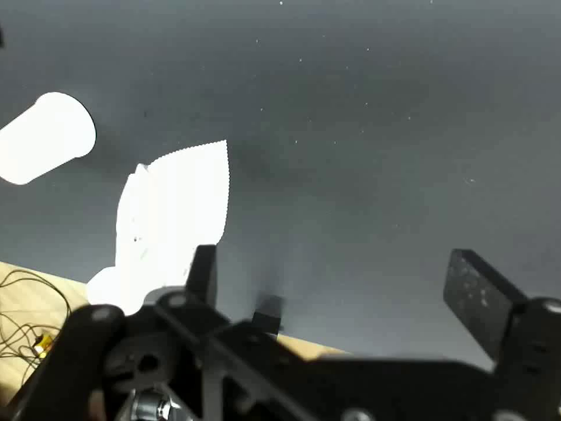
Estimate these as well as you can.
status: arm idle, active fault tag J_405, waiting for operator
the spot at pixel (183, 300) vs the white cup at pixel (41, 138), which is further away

The white cup at pixel (41, 138) is further away.

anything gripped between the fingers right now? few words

No, nothing between them

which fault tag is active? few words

J_405

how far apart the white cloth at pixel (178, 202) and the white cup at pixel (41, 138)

27 centimetres or so.

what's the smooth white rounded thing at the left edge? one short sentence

It looks like a white cup lying on its side.

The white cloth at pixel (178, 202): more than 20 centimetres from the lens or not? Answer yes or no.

yes

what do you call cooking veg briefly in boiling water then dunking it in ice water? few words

Blanching

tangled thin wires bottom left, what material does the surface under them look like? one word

Wood

